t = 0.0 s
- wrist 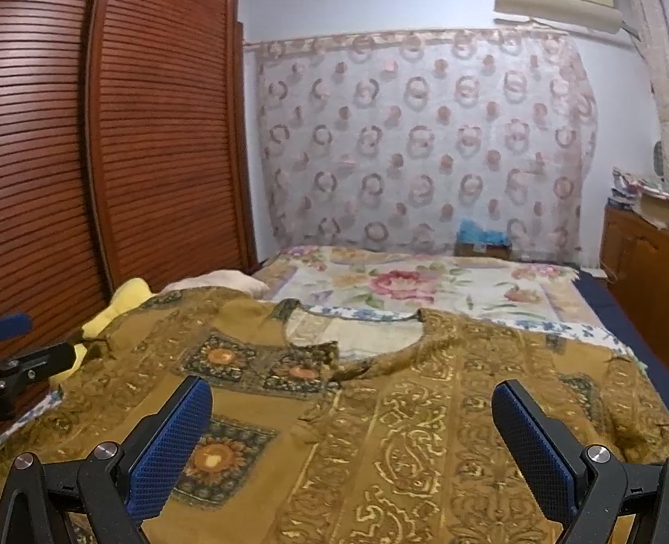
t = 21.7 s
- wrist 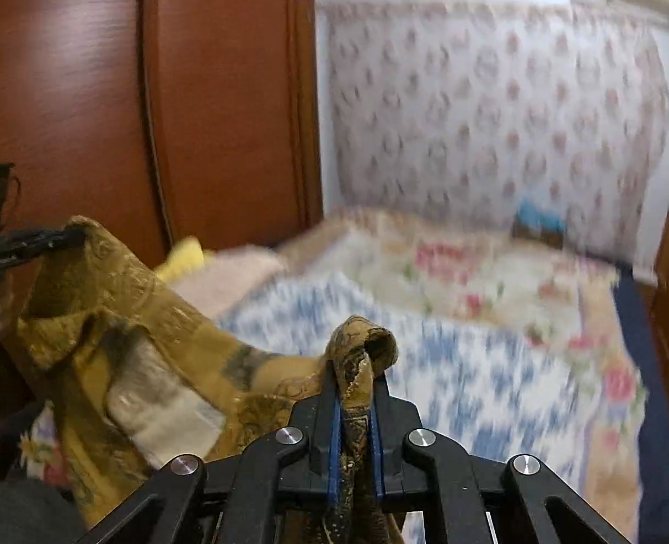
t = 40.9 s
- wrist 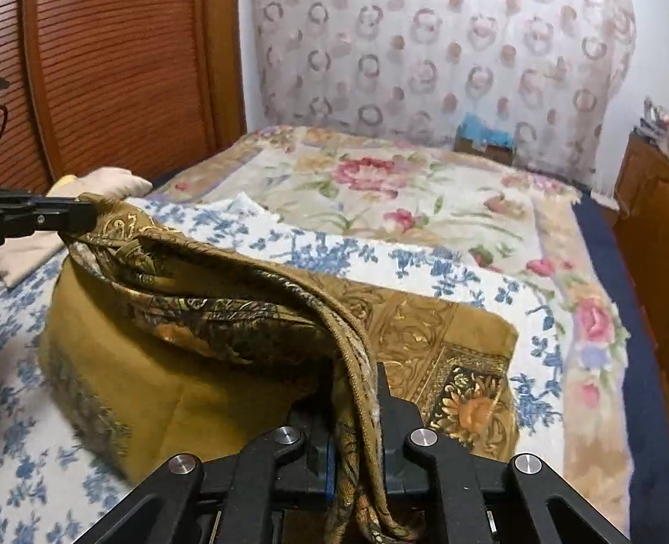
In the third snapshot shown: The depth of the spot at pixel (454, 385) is 0.18 meters.
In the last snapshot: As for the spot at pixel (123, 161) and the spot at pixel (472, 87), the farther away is the spot at pixel (472, 87).
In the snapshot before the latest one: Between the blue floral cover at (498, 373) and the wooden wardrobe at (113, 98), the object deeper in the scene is the wooden wardrobe.
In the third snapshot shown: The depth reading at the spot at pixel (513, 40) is 1.31 meters.
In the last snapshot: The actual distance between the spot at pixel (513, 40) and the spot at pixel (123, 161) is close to 1.88 meters.
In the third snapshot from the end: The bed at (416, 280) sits 1.31 meters from the camera.
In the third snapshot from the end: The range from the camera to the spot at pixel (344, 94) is 1.99 meters.
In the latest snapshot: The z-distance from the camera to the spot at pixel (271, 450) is 0.07 meters.
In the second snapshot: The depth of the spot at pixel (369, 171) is 2.35 meters.
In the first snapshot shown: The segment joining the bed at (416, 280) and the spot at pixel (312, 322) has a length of 0.92 meters.
